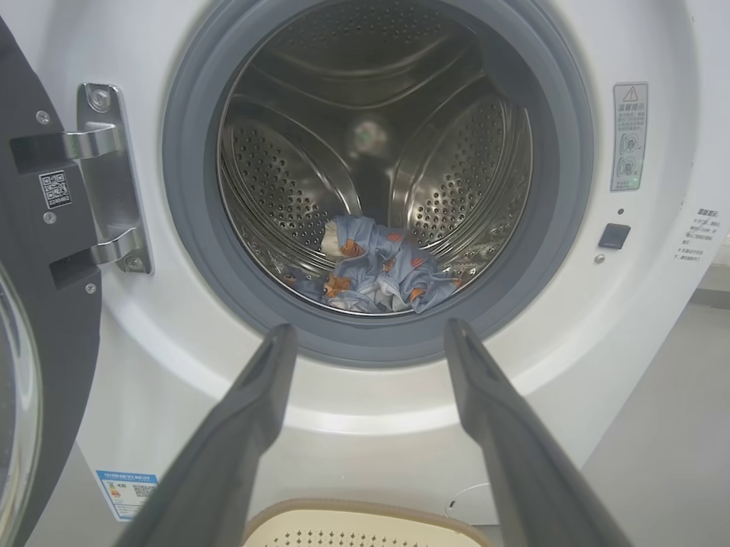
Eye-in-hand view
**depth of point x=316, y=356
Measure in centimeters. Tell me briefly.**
Approximately 36.2cm.

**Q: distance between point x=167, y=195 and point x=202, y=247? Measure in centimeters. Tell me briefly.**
approx 4.7cm

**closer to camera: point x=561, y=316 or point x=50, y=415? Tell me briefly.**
Point x=50, y=415.

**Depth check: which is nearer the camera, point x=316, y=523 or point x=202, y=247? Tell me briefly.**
Closer: point x=202, y=247

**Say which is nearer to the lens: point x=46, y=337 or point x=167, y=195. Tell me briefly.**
It's point x=46, y=337.

